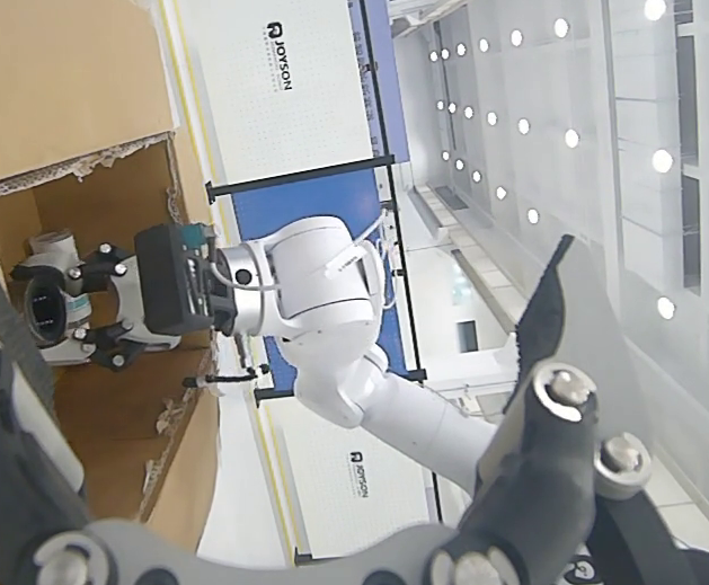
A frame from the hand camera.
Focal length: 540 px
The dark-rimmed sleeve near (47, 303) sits 14.7 inches from the camera.
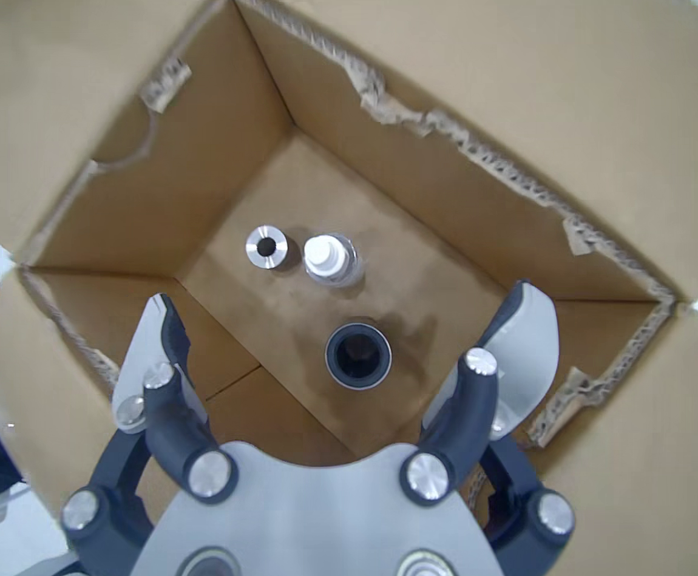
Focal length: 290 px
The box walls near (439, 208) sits 8.9 inches from the camera.
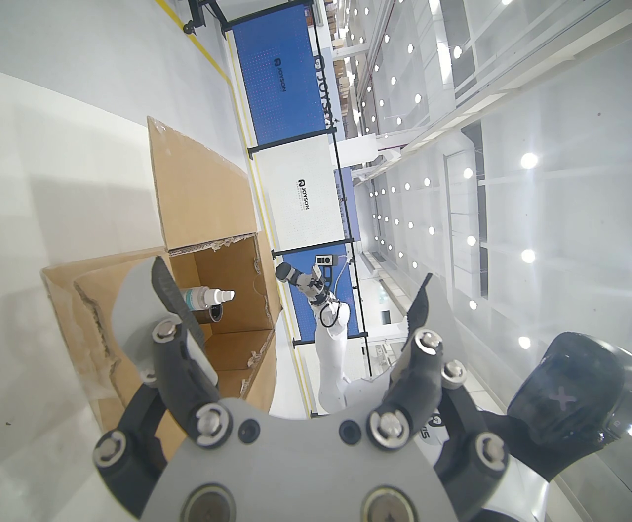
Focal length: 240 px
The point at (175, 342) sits 3.1 inches from the camera.
